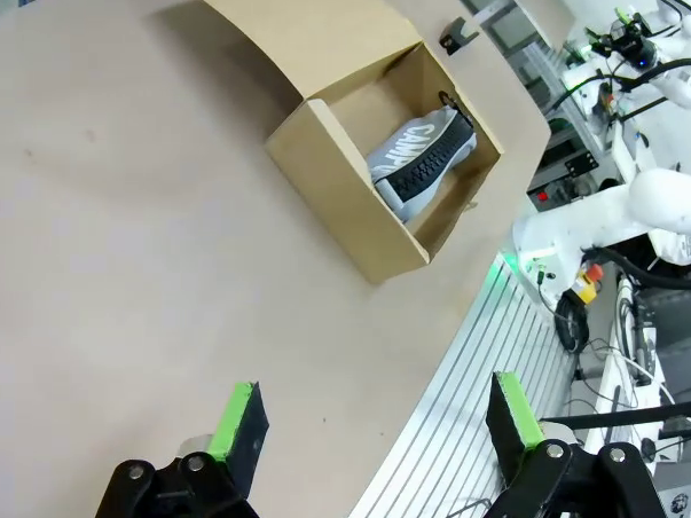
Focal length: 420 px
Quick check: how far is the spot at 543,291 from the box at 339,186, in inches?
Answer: The distance is about 26.1 inches.
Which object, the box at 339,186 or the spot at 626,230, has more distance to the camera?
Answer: The spot at 626,230 is the farther one.
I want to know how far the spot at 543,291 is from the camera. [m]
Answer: It's about 0.847 metres away.
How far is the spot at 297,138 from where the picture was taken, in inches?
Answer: The depth is 14.4 inches.
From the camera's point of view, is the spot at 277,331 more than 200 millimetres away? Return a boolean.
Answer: True
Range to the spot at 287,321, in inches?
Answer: It's roughly 14.5 inches from the lens.
